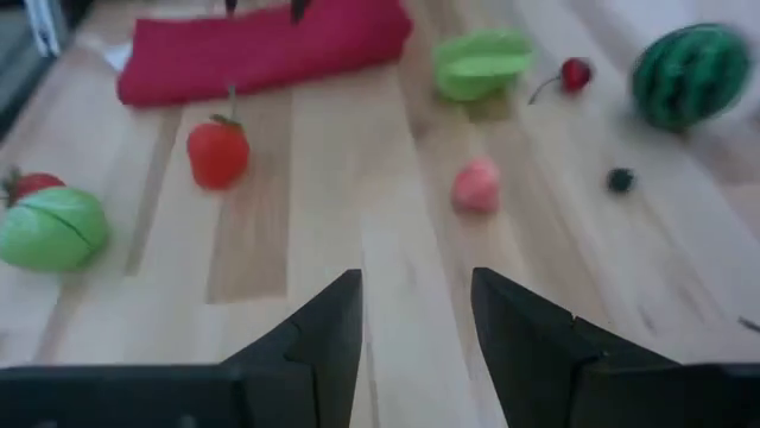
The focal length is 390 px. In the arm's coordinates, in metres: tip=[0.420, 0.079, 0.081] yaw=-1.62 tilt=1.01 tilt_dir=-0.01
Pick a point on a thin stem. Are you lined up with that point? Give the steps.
Thin stem: at (558, 77)
Spot straight below the gripper: (415, 375)
Error right in the picture ≈ 0.124 m
Error up in the picture ≈ 0.223 m
Picture right, in the arm's axes = (cos(yaw), sin(yaw)) = (cos(-1.62), sin(-1.62)) = (-0.049, -0.999)
Picture up, in the arm's axes = (-sin(yaw), cos(yaw)) = (0.999, -0.049)
Move = error right · picture right + error up · picture up = 0.124 · (-0.049, -0.999) + 0.223 · (0.999, -0.049) = (0.217, -0.135) m
Goal = tip + move = (0.420, 0.079) + (0.217, -0.135) = (0.637, -0.056) m
Length of the move = √(0.217² + (-0.135)²) = 0.256 m
Lined up (within 0.02 m)? 0.256 ≥ 0.02, so no
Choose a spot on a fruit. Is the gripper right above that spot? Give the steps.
Fruit: at (54, 230)
Spot straight below the gripper: (415, 375)
Error right in the picture ≈ -0.191 m
Error up in the picture ≈ 0.067 m
Picture right, in the arm's axes = (cos(yaw), sin(yaw)) = (cos(-1.62), sin(-1.62)) = (-0.049, -0.999)
Picture up, in the arm's axes = (-sin(yaw), cos(yaw)) = (0.999, -0.049)
Move = error right · picture right + error up · picture up = -0.191 · (-0.049, -0.999) + 0.067 · (0.999, -0.049) = (0.076, 0.188) m
Goal = tip + move = (0.420, 0.079) + (0.076, 0.188) = (0.496, 0.267) m
Length of the move = √(0.076² + 0.188²) = 0.203 m
Lined up (within 0.02 m)? 0.203 ≥ 0.02, so no
